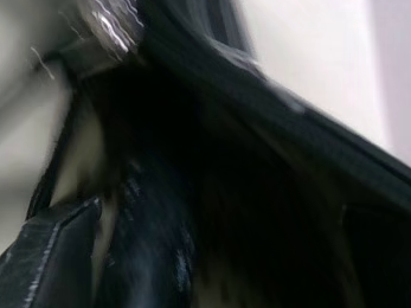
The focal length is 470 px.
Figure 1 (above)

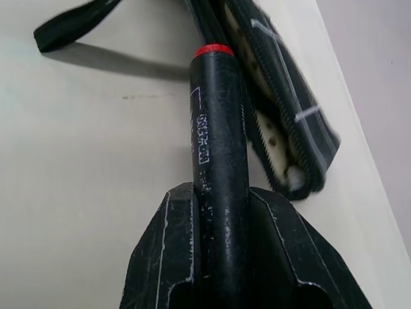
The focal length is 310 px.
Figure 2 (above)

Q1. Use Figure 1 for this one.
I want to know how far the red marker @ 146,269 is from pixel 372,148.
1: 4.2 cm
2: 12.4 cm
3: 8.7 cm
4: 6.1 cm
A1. 1

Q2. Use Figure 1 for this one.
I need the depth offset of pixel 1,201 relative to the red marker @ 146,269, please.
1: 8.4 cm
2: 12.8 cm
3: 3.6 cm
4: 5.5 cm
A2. 3

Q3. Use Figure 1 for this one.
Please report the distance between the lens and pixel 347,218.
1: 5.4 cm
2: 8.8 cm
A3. 2

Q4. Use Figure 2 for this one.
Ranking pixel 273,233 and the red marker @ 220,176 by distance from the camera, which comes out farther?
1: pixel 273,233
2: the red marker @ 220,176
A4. 2

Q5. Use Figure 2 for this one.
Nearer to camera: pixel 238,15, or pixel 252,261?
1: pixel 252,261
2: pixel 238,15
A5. 1

